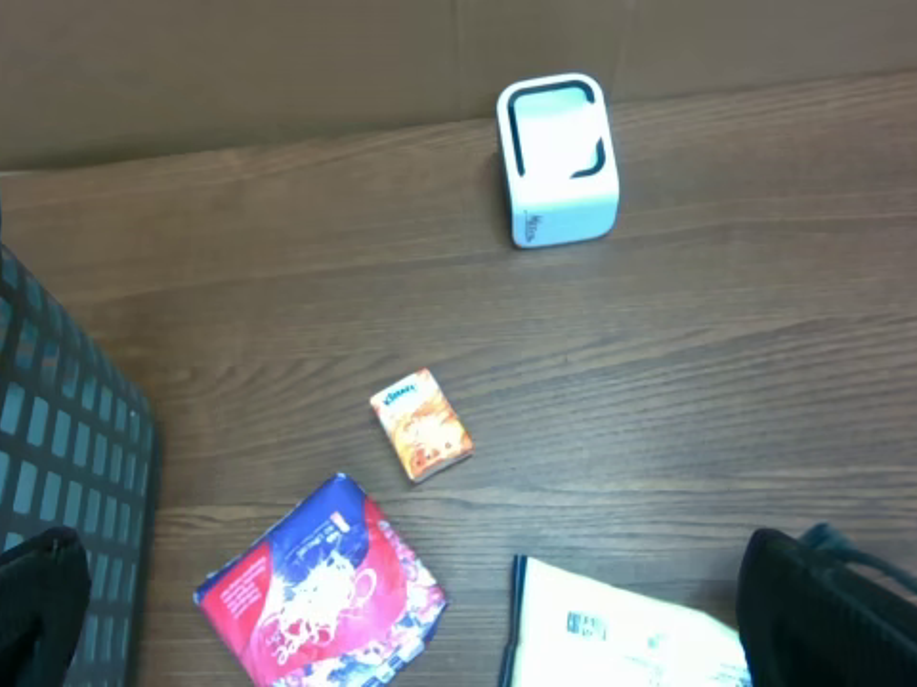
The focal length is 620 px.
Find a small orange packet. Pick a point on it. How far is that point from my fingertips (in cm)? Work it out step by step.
Where the fingertips would meet: pixel (395, 564), depth ≈ 9.5 cm
Small orange packet: pixel (426, 432), depth ≈ 47.0 cm
Ahead = object depth - fingertip depth = 47.0 - 9.5 = 37.5 cm
Right of the fingertips ≈ 2.0 cm
Down from the fingertips ≈ 3.2 cm
Straight-line distance = √(ahead² + right² + down²) = √(37.5² + 2.0² + 3.2²) = 37.7 cm
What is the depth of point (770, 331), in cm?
49.9
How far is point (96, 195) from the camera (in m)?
0.656
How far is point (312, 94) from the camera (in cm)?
61.2
